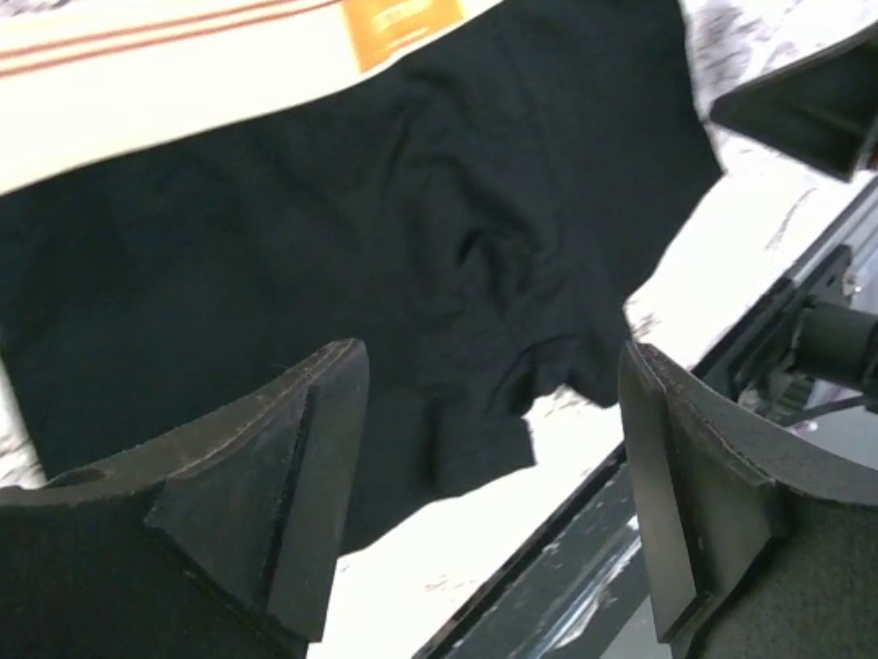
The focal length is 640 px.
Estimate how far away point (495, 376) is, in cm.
29.1
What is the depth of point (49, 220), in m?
0.169
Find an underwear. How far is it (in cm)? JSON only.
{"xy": [462, 212], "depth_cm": 26.2}
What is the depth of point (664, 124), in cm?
34.9
